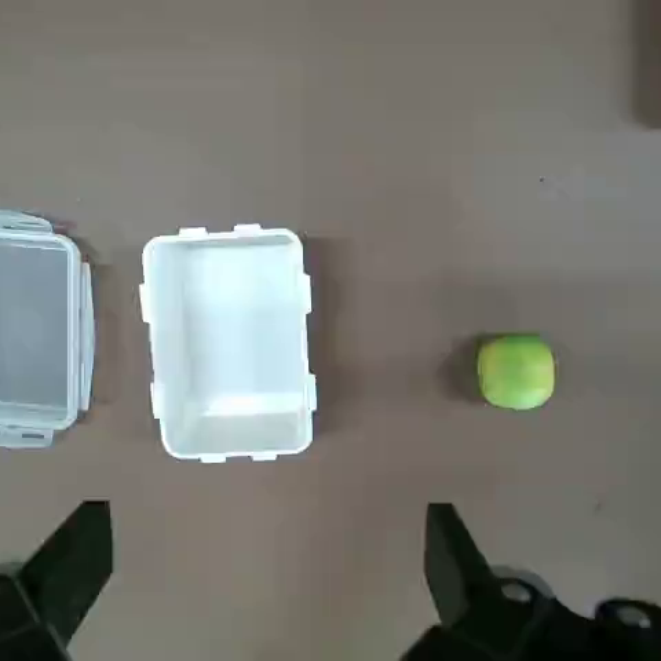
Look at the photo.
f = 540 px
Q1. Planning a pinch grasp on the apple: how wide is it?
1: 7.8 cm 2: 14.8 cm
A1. 1

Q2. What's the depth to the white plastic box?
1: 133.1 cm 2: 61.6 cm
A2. 2

